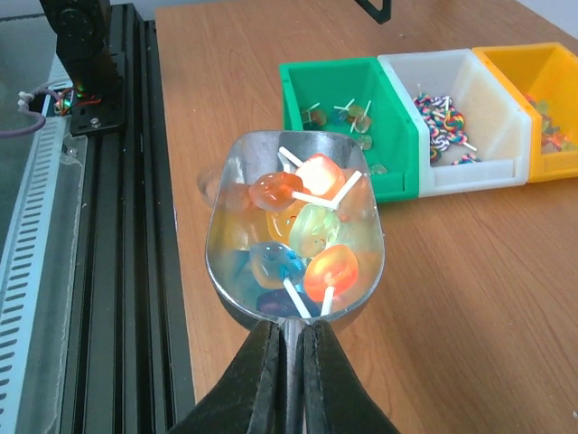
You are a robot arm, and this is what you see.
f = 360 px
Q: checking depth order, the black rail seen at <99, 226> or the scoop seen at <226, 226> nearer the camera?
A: The scoop.
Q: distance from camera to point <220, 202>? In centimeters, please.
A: 13.0 centimeters.
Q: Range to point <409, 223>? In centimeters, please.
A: 37.5 centimeters.
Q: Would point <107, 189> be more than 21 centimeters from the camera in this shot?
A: Yes.
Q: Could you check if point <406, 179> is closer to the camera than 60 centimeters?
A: Yes.
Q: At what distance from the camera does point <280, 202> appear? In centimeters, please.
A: 14.6 centimeters.
